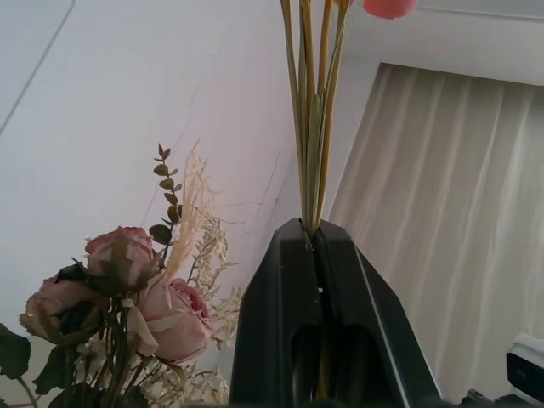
the surface at (247, 333) distance to camera ... 61 mm
the surface at (381, 286) depth (from camera) ... 69 mm
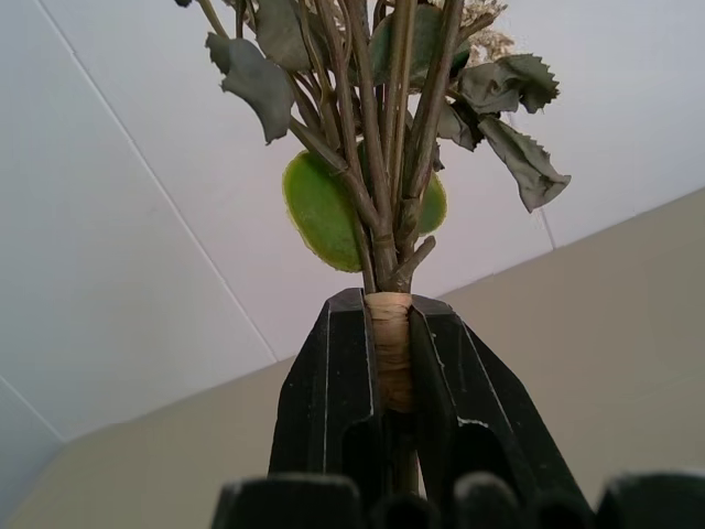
the surface at (324, 195) distance to camera ... 106 mm
the surface at (376, 166) depth (from camera) ... 101 mm
